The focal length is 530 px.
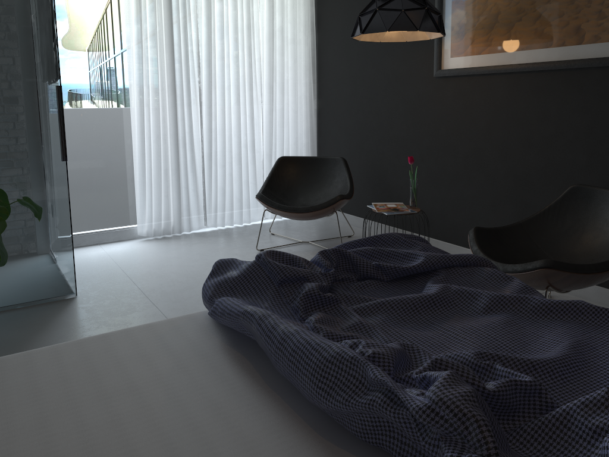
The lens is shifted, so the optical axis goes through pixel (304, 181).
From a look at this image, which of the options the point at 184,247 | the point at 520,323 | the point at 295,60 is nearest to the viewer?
the point at 520,323

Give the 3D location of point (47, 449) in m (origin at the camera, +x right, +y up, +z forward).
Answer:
(-0.54, -0.57, 1.11)

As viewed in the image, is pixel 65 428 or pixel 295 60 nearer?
pixel 65 428

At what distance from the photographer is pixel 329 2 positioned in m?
4.97

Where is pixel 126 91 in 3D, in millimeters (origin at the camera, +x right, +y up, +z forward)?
(-1501, 755, 4426)

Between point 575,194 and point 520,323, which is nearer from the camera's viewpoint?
point 520,323

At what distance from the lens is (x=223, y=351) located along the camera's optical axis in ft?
5.07

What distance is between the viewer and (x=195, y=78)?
461cm

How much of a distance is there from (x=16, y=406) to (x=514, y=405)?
3.79ft

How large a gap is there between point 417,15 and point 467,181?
1.27 meters

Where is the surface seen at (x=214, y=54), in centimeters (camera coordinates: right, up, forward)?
(-80, 113, 466)

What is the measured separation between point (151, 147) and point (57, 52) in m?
1.55

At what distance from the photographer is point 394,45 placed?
4268mm

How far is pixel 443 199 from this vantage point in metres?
3.96

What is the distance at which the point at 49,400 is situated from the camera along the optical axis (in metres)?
1.30

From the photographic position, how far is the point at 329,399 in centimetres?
107

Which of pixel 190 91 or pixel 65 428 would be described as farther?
pixel 190 91

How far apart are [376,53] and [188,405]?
3700 millimetres

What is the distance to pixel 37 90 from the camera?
2.96 m

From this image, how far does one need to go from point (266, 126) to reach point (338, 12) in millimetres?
1250

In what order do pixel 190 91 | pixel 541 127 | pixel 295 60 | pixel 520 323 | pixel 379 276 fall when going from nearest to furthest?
pixel 520 323 → pixel 379 276 → pixel 541 127 → pixel 190 91 → pixel 295 60

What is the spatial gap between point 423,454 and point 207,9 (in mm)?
4214

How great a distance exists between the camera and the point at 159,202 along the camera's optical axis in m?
4.54
